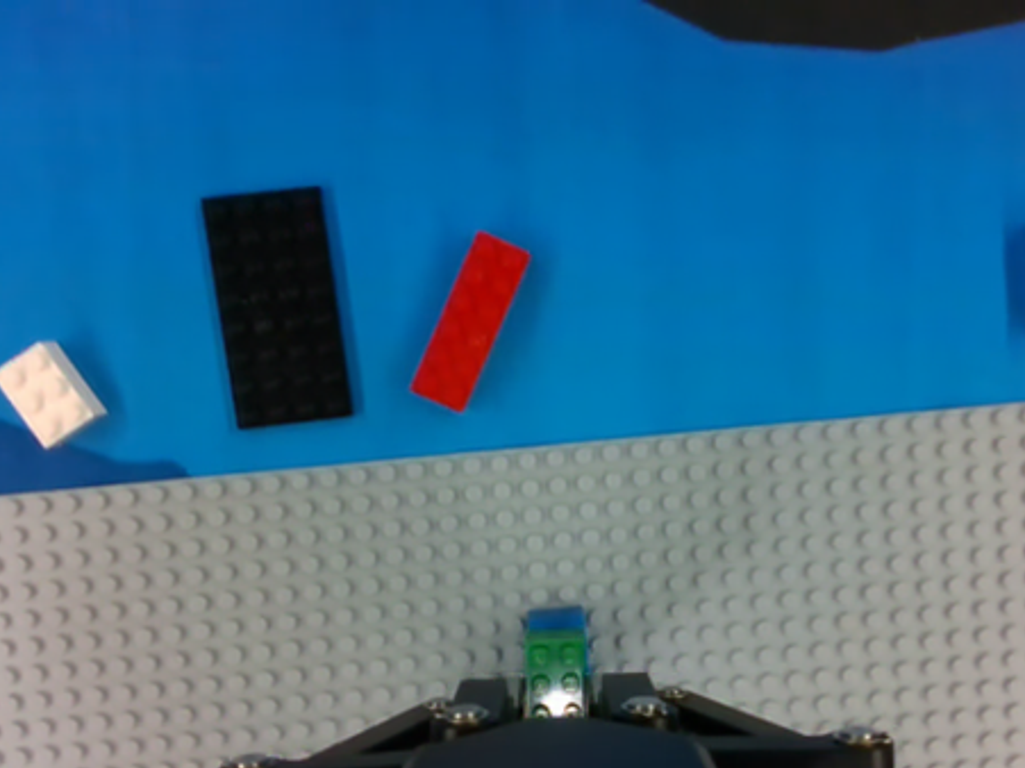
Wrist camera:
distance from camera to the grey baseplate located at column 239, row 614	29.1 cm
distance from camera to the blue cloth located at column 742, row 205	28.6 cm
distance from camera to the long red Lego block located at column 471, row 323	27.7 cm
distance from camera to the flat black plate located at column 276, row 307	28.1 cm
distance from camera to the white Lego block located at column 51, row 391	27.3 cm
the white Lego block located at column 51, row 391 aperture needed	1.9 cm
